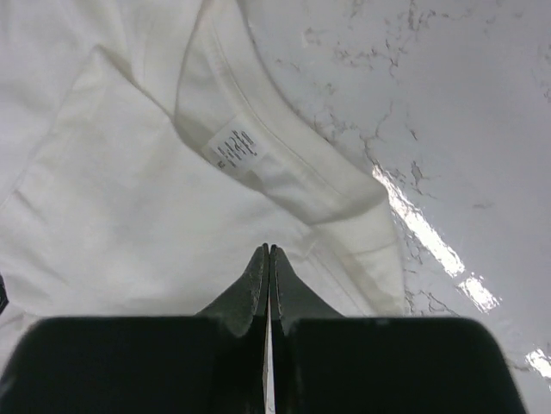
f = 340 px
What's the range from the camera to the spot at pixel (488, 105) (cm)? 18.0 centimeters
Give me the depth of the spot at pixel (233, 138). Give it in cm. 21.1 centimeters
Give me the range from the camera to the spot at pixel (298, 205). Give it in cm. 20.9 centimeters
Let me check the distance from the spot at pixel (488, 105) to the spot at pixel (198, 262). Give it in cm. 19.7 centimeters
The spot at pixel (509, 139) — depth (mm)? 181 millimeters
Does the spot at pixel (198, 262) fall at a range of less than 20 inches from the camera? Yep
